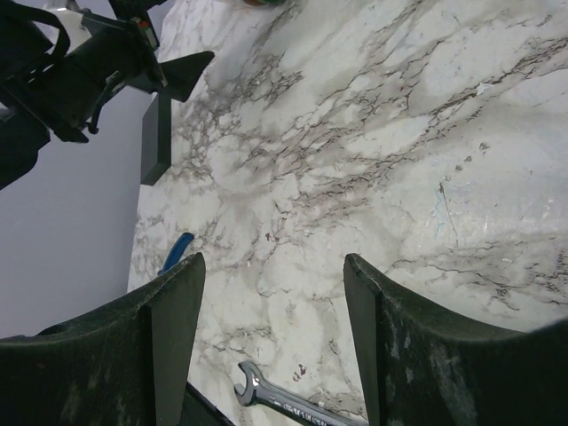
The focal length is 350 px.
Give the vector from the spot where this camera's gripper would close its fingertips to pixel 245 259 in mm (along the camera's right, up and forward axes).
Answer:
(-42, -31, 253)

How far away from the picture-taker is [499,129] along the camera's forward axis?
0.204 m

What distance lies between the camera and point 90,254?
768 mm

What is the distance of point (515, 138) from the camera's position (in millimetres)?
197

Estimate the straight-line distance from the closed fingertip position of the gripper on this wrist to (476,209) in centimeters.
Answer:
13.6

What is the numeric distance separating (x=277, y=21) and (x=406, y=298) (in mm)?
413

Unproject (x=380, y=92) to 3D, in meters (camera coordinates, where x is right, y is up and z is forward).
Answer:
(0.075, 0.098, 0.278)

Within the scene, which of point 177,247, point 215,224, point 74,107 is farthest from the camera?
point 177,247

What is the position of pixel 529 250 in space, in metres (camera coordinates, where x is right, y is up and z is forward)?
(0.130, -0.019, 0.184)

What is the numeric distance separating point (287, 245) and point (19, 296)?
0.653 meters

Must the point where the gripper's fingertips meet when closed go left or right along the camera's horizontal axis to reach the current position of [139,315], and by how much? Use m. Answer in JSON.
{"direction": "left", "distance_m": 0.030}

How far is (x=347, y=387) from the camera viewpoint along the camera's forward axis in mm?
267

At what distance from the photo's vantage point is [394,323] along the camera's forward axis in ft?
0.258

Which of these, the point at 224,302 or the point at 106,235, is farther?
the point at 106,235

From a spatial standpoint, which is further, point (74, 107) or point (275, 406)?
point (74, 107)

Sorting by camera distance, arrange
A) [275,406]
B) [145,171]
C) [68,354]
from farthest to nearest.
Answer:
[145,171], [275,406], [68,354]

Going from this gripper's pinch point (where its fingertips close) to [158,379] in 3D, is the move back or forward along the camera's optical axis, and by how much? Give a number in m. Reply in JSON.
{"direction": "back", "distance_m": 0.055}

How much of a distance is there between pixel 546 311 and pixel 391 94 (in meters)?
0.178

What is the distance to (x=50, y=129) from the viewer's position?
13.51 inches

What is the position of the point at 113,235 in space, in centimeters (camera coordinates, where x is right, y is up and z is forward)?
(-39.9, -4.6, 79.5)

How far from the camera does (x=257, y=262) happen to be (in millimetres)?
382

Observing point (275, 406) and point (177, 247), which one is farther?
point (177, 247)

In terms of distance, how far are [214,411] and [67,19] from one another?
49.2 cm

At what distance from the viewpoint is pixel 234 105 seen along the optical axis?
472 mm

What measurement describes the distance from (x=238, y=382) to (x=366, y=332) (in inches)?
12.78

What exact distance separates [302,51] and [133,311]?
34.8 centimetres

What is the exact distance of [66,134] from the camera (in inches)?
13.82
